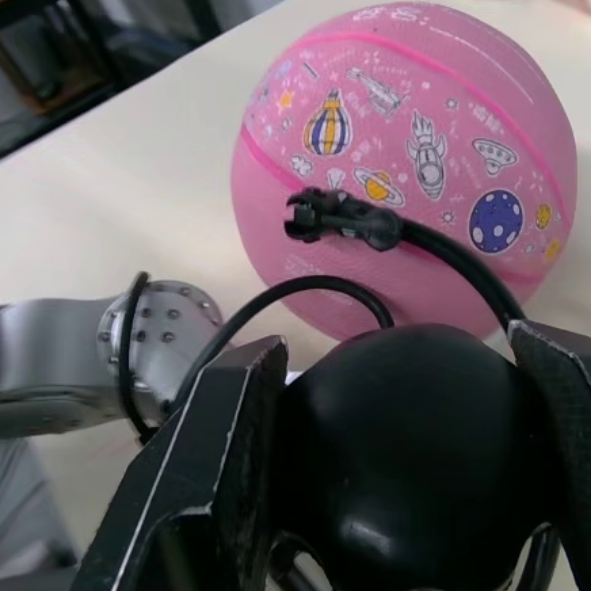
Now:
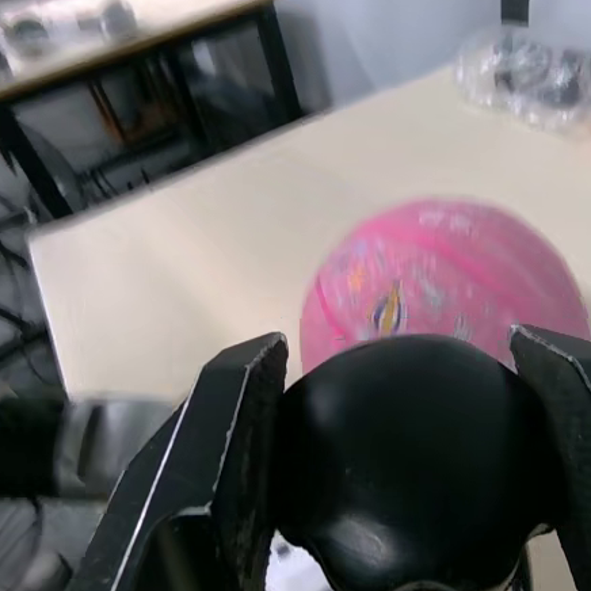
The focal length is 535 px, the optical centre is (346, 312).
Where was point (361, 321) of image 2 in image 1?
[297, 146]
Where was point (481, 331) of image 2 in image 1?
[447, 131]
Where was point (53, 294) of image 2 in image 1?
out of view
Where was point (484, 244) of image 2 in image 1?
[437, 32]
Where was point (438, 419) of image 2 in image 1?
on the gripper
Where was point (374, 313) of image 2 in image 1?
[312, 132]
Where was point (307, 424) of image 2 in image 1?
on the gripper
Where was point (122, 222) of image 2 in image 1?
[33, 161]
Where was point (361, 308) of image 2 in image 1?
[295, 128]
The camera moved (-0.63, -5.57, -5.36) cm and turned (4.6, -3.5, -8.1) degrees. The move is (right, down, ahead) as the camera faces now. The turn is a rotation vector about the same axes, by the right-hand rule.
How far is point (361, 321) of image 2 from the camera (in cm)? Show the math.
In image 1: (297, 146)
Lens distortion: small
Without the rotation = (297, 146) rotated by (-4.6, 3.5, 8.1) degrees = (351, 189)
Shift in y = 189 - 321 = -132 px
Pixels from centre = 189 - 312 = -123 px
Depth = (focal length · move down - pixels from centre · move ahead) / shift = (535 · (-5.57) - (-123) · (-5.36)) / (-132) = (-2979.95 - 659.28) / (-132) = -3639.23 / (-132) = 27.6 cm
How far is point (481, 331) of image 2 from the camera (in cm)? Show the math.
In image 1: (447, 131)
Lens distortion: small
Without the rotation = (447, 131) rotated by (-4.6, 3.5, 8.1) degrees = (500, 193)
Shift in y = 193 - 331 = -138 px
Pixels from centre = 193 - 312 = -119 px
Depth = (focal length · move down - pixels from centre · move ahead) / shift = (535 · (-5.57) - (-119) · (-5.36)) / (-138) = (-2979.95 - 637.84) / (-138) = -3617.79 / (-138) = 26.2 cm
